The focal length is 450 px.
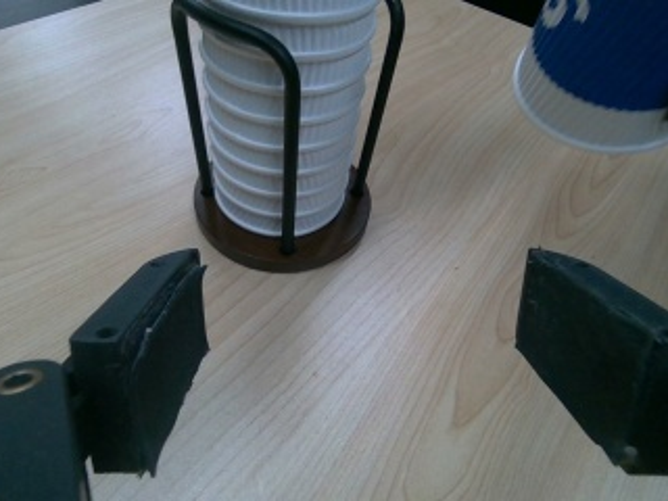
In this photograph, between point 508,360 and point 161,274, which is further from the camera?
point 508,360

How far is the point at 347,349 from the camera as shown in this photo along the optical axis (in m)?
0.227

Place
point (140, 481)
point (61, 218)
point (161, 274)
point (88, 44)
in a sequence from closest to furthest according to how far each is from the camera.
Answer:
point (161, 274), point (140, 481), point (61, 218), point (88, 44)

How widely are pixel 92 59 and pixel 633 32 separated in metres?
0.374

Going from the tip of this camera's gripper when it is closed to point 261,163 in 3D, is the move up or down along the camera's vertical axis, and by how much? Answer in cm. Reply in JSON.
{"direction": "up", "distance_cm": 4.9}

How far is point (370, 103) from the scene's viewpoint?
373mm

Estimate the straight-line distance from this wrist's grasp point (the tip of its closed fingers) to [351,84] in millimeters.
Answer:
116

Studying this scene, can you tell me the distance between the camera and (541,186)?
330 millimetres

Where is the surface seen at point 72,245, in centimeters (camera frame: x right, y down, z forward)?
(-14.6, -0.3, 24.5)

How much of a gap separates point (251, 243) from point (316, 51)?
111mm

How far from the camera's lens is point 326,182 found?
23.7cm

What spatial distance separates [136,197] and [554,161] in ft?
0.990

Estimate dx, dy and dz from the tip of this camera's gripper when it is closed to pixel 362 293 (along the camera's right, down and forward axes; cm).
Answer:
(1.1, 1.6, 13.6)

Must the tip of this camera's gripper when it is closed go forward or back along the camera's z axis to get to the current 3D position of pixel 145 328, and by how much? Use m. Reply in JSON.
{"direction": "back", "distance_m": 0.043}

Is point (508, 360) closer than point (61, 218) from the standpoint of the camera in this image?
Yes

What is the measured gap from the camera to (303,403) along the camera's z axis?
0.207m

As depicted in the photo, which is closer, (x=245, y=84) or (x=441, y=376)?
(x=245, y=84)

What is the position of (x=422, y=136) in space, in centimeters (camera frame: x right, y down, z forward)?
(6.8, -8.8, 35.2)

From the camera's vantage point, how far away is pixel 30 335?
209mm

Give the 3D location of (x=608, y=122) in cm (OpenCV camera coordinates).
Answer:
(12.1, -5.7, 20.4)

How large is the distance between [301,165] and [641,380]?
17.2cm

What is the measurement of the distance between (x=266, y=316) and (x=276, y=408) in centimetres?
4.8

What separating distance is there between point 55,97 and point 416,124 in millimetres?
275

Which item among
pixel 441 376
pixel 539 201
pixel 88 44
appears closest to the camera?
pixel 441 376

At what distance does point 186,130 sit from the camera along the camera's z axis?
321mm

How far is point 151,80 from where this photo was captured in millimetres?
354

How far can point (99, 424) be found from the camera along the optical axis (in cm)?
6.6
